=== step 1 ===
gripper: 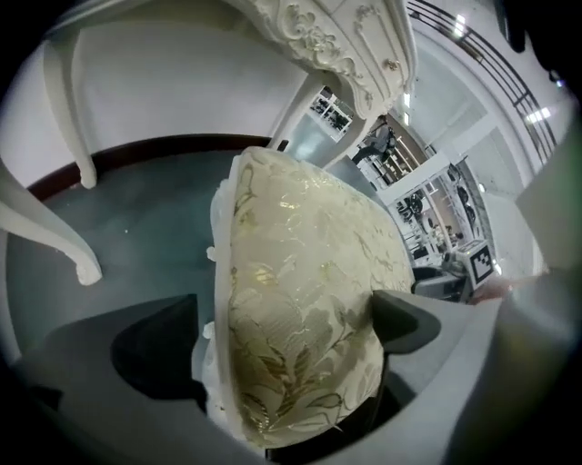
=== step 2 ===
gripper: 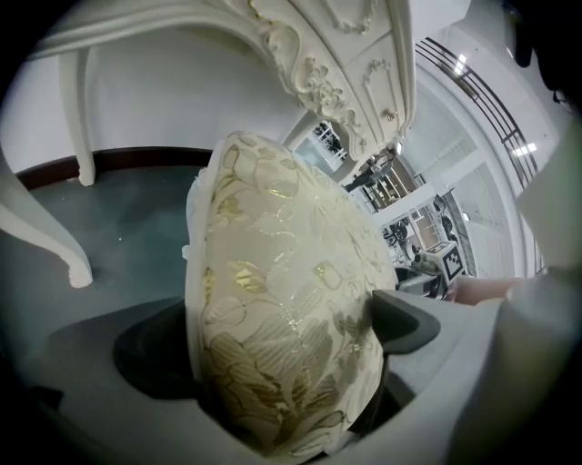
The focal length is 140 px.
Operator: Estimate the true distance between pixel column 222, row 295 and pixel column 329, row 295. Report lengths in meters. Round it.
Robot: 0.07 metres
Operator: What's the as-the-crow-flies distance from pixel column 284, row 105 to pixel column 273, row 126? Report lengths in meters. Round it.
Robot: 0.14 metres
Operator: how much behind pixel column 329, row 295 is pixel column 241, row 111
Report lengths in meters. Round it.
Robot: 0.46 metres
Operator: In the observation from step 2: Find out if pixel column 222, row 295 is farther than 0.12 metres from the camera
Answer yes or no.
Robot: no
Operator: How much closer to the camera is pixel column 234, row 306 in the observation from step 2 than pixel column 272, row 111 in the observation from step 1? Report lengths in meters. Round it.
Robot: 0.54 metres
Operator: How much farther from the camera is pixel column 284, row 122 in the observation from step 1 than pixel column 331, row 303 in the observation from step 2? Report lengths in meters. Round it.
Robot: 0.56 metres
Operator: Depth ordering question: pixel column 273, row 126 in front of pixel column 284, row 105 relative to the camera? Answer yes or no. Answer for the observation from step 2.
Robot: no
